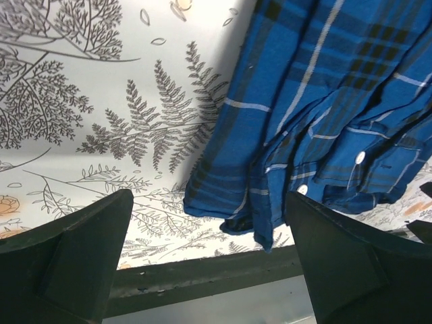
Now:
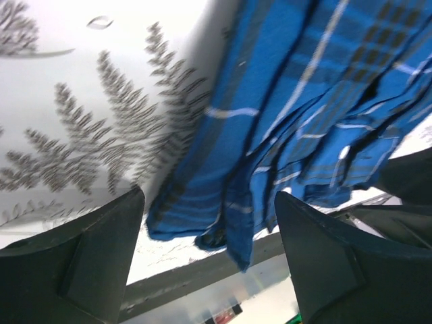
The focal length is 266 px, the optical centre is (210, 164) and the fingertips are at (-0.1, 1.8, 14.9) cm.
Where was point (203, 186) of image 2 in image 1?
[227, 166]
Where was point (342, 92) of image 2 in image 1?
[345, 96]
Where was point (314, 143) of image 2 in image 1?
[326, 144]
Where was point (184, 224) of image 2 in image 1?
[213, 203]
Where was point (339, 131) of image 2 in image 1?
[351, 134]
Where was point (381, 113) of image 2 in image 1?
[393, 121]
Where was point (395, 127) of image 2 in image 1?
[413, 138]
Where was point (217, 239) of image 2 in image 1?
[240, 225]
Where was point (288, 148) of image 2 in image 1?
[302, 146]
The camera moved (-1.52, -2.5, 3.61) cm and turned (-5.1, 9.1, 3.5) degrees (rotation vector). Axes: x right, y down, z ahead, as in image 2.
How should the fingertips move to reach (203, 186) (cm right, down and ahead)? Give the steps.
In image 1: (227, 166)
Lens distortion: small
Without the rotation = (227, 166) rotated by (5.1, -9.1, -3.5) degrees = (184, 142)
Disparity in y = 142 - 186 = -44 px
Pixels from centre = 142 - 164 = -22 px
Depth = (focal length * move down - pixels from centre * move ahead) / disparity = (266 * (-2.5) - (-22) * 3.61) / (-44) = (-665 - (-79.42)) / (-44) = -585.58 / (-44) = 13.3 cm
Right of the camera = (x - centre x) * depth / focal length = (203 - 210) * 13.3 / 266 = -0.4 cm
Down from the camera = (y - centre y) * depth / focal length = (186 - 164) * 13.3 / 266 = 1.1 cm
Offset = (right, down, depth) - fingertips = (-0.4, 1.1, 13.3) - (-0.1, 1.8, 14.9) = (-0.3, -0.7, -1.6) cm
Between the fingers? maybe
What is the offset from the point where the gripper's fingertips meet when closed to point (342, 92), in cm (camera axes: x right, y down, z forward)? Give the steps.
In image 1: (345, 96)
Lens distortion: small
Without the rotation = (345, 96) rotated by (5.1, -9.1, -3.5) degrees = (293, 69)
Disparity in x = 293 - 342 = -49 px
Pixels from centre = 293 - 210 = 83 px
Depth = (focal length * move right - pixels from centre * move ahead) / disparity = (266 * (-1.52) - 83 * 3.61) / (-49) = (-404.32 - 299.63) / (-49) = -703.95 / (-49) = 14.4 cm
Right of the camera = (x - centre x) * depth / focal length = (342 - 210) * 14.4 / 266 = 7.1 cm
Down from the camera = (y - centre y) * depth / focal length = (92 - 164) * 14.4 / 266 = -3.9 cm
Offset = (right, down, depth) - fingertips = (7.1, -3.9, 14.4) - (-0.1, 1.8, 14.9) = (7.2, -5.7, -0.5) cm
Between the fingers? no
